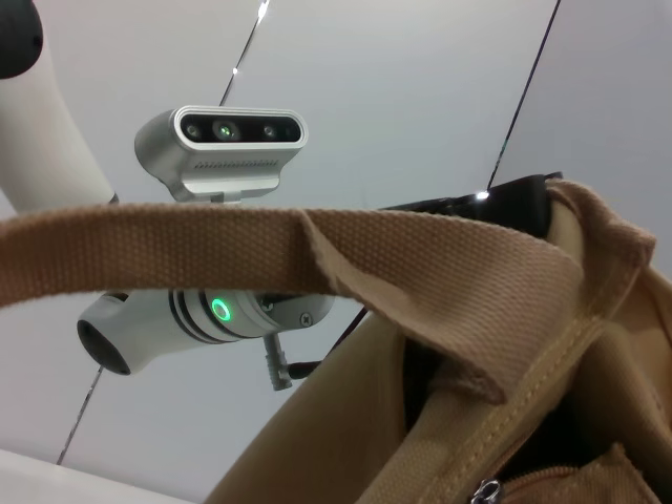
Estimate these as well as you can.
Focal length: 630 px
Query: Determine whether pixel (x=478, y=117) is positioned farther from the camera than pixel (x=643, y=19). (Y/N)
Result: Y
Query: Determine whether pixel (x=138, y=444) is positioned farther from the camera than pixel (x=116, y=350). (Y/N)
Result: Y
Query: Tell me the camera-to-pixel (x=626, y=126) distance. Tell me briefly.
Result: I'd estimate 73.7 centimetres.
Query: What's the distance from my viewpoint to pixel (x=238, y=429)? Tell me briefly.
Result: That's 80.7 centimetres.
